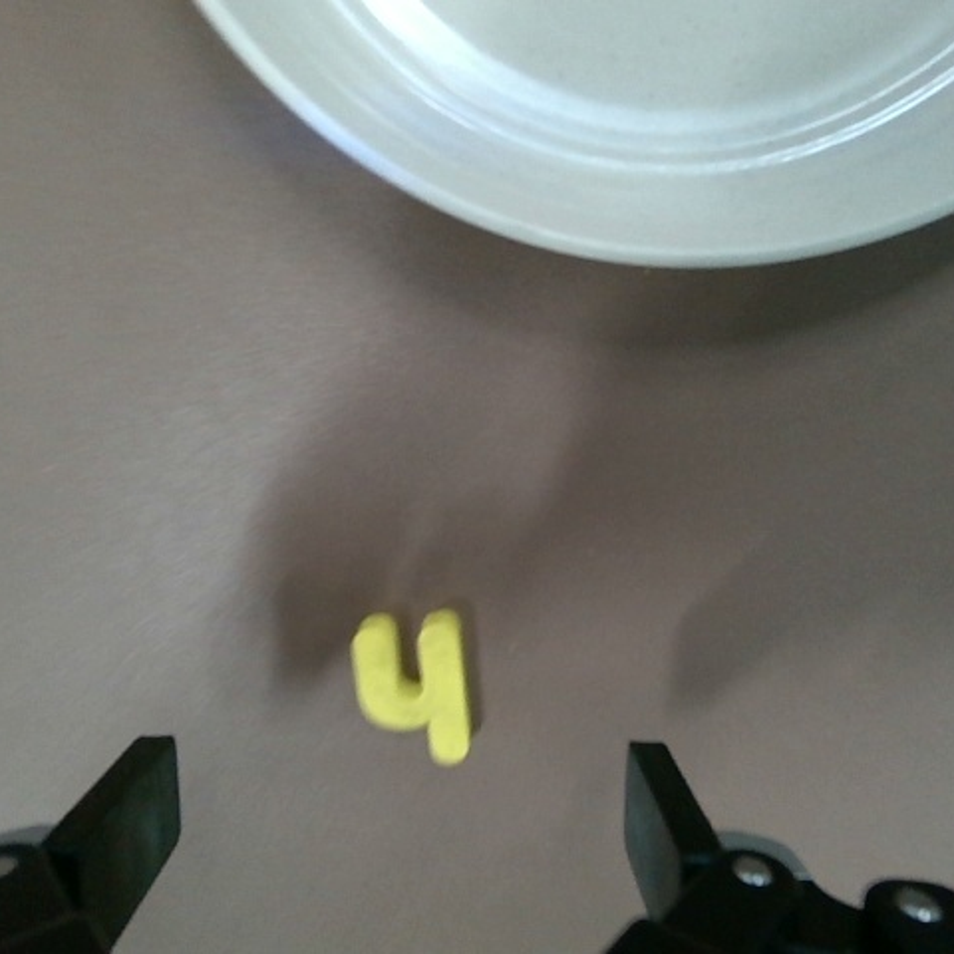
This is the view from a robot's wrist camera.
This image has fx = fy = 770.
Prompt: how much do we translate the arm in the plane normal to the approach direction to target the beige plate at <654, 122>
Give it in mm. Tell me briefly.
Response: Roughly 46 millimeters right and 126 millimeters up.

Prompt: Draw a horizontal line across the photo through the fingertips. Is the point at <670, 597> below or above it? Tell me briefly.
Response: The point at <670, 597> appears above the fingertips in the photo.

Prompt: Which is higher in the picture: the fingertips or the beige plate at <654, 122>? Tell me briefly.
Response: In the picture, the beige plate at <654, 122> appears higher than the fingertips.

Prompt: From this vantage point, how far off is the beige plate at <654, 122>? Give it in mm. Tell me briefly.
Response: 138 millimeters, roughly.

